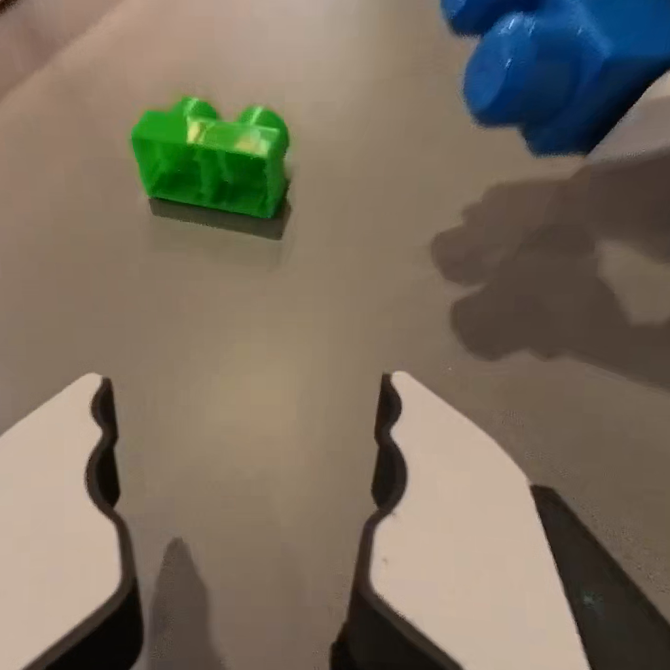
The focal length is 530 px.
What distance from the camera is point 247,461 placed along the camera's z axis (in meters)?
0.193

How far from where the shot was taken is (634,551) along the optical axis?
0.183 metres

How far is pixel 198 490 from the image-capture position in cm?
18.7

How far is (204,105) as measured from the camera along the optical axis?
0.824 feet

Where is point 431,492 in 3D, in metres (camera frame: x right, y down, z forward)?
(0.015, 0.027, 0.088)

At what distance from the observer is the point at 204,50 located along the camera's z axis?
0.311 metres

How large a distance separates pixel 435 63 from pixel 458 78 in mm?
15

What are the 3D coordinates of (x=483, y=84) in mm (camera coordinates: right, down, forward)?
(38, -67, 169)

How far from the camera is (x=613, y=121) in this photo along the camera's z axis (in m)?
0.178

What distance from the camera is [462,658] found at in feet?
0.201

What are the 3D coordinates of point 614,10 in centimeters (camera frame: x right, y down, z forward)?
(7.1, -8.3, 17.1)

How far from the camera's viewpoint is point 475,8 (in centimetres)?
18.2

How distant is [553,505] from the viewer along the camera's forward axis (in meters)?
0.089
